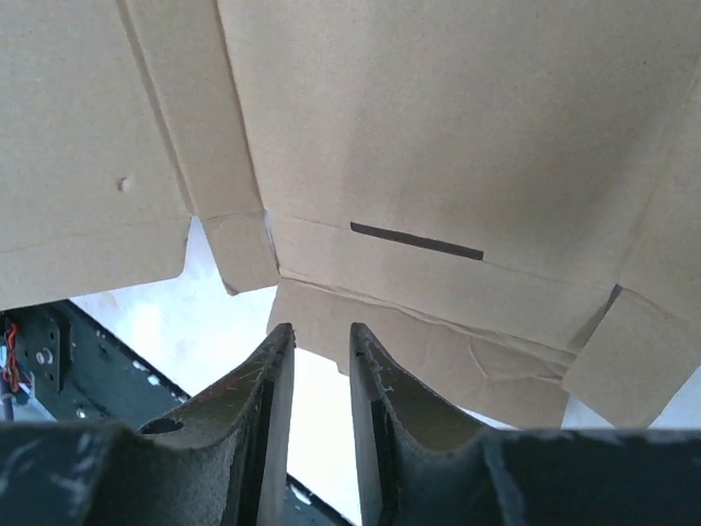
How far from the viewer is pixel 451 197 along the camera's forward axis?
0.16 metres

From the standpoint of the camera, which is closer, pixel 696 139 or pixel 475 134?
pixel 696 139

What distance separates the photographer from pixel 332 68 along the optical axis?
15.3 centimetres

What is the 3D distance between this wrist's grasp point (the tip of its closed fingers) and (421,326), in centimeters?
6.0

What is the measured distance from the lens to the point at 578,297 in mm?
156

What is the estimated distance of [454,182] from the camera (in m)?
0.16

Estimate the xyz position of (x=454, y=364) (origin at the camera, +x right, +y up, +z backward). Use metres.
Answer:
(0.041, -0.040, -0.189)

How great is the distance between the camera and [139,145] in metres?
0.17

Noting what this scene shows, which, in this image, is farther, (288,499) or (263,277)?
(288,499)

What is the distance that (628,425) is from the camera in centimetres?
15.3

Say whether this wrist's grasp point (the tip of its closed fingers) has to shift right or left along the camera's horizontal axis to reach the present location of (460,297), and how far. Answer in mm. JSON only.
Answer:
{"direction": "right", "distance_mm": 50}

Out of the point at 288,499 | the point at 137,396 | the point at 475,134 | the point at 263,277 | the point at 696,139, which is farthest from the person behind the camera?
the point at 137,396

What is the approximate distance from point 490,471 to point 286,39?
0.486 feet

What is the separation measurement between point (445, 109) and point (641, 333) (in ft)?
0.30

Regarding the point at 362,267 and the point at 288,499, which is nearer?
the point at 362,267

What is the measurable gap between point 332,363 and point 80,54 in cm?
15.9

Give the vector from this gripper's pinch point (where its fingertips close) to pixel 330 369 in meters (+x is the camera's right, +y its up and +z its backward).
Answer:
(-0.001, -0.030, -0.078)

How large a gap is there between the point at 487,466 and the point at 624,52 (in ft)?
0.40

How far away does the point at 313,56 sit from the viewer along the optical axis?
0.502 feet

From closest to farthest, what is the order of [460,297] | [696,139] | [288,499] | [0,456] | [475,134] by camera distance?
[0,456] < [696,139] < [475,134] < [460,297] < [288,499]

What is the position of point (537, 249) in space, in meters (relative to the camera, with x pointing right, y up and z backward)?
(0.060, 0.004, -0.155)

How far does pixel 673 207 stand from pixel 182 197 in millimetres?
164

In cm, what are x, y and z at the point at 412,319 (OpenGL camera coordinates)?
(2.5, -2.3, -19.6)

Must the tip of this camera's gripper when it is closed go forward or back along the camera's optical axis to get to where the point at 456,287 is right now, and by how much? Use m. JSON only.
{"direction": "forward", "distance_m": 0.031}

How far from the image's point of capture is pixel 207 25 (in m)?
0.15

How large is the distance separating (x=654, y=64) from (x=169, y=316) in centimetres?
26.4

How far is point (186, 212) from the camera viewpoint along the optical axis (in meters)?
0.19
